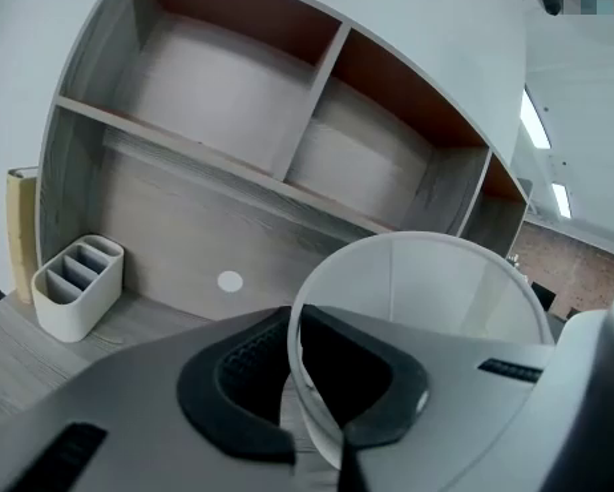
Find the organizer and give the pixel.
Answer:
(77, 289)

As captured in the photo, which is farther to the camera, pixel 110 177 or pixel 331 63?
pixel 110 177

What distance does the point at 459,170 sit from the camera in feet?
1.057

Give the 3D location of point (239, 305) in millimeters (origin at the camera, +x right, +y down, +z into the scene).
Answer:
(-141, 129, 415)

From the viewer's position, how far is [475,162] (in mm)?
292

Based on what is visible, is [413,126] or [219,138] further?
[413,126]

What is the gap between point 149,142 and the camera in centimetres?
24.0

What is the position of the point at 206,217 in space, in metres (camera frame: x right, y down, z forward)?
(-0.177, -0.047, 0.325)

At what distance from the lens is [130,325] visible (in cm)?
29.0

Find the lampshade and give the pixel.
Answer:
[435, 289]

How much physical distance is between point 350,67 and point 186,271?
46.4 centimetres

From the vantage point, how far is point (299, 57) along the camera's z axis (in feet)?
0.812

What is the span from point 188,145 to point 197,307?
350mm

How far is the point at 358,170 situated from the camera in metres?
0.358

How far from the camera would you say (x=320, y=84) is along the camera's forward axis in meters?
0.170

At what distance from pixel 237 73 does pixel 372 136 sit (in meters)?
0.268

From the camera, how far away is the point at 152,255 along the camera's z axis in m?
0.328

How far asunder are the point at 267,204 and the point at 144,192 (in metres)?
0.224

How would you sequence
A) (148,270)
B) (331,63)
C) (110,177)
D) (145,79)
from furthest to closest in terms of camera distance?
1. (148,270)
2. (110,177)
3. (145,79)
4. (331,63)
